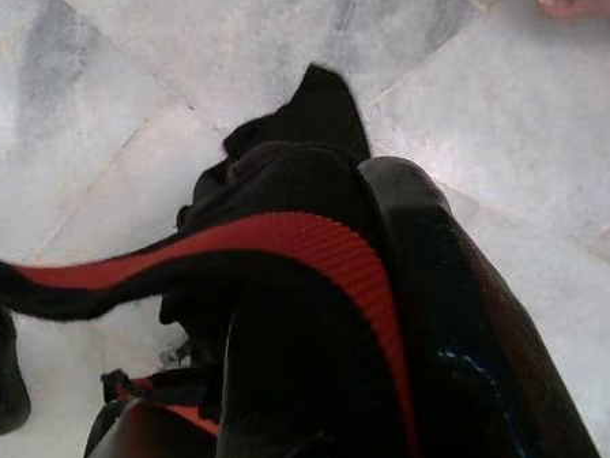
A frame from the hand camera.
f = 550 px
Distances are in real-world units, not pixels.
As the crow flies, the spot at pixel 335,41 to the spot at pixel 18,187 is 16 inches.
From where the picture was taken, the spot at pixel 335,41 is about 26 inches away.
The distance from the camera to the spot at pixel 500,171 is 27 inches.
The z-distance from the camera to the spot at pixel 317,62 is 26 inches.
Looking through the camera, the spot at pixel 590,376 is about 28 inches away.
